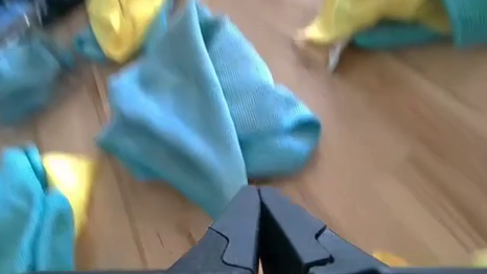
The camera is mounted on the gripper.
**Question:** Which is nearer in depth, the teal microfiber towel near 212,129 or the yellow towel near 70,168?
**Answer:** the teal microfiber towel

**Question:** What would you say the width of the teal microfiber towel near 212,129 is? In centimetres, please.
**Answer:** ~14 centimetres

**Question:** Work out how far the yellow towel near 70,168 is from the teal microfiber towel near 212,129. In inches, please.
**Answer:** ~7 inches

